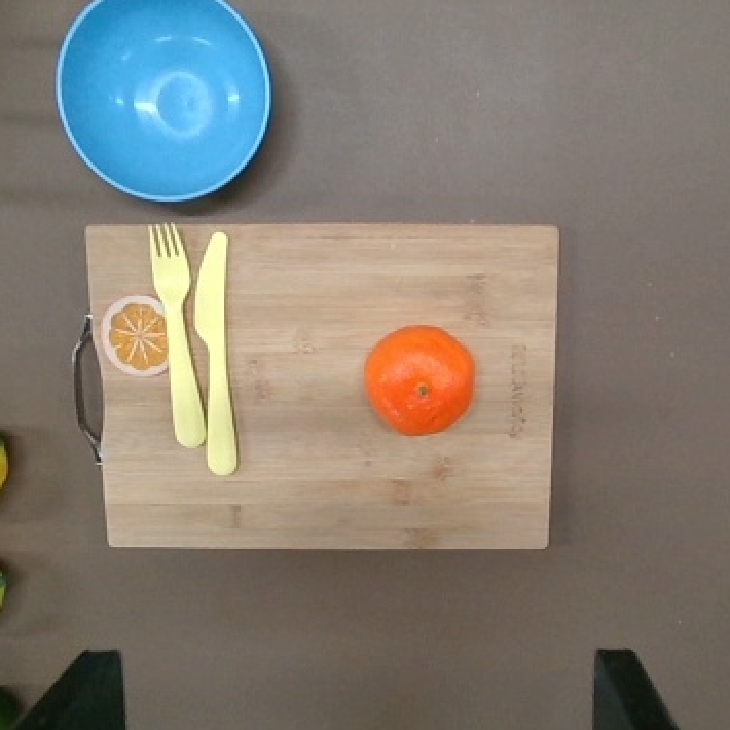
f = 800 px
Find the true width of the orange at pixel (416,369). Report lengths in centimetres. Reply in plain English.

Width-wise, the orange at pixel (416,369) comes in at 7.1cm.

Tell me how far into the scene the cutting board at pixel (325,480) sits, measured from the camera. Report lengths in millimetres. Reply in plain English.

Measured from the camera, the cutting board at pixel (325,480) is 584mm away.

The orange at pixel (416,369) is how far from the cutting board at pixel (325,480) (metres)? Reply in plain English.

The vector from the cutting board at pixel (325,480) to the orange at pixel (416,369) has a length of 0.127m.

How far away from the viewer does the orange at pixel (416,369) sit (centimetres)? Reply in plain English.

The distance from the camera to the orange at pixel (416,369) is 51.2cm.

